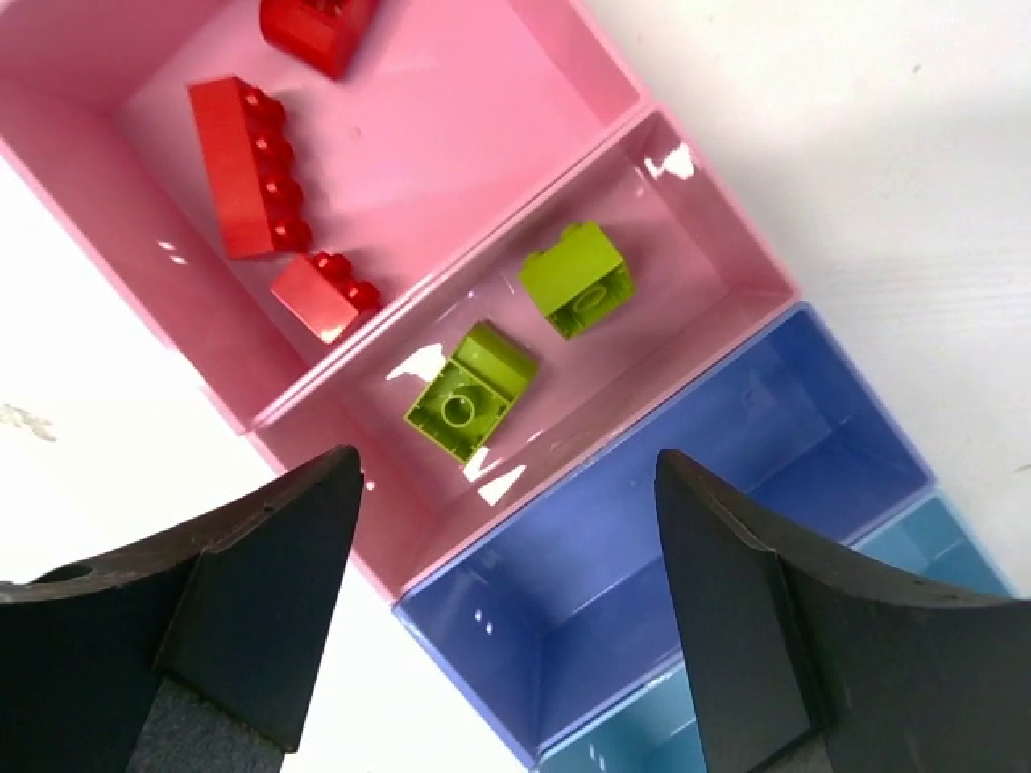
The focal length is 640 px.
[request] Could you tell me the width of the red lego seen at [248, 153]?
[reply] 3.4 centimeters.
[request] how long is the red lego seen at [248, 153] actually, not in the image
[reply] 6.2 centimeters.
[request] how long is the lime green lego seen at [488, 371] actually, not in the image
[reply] 5.0 centimeters.
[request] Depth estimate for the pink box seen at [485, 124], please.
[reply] 25.4 centimeters.
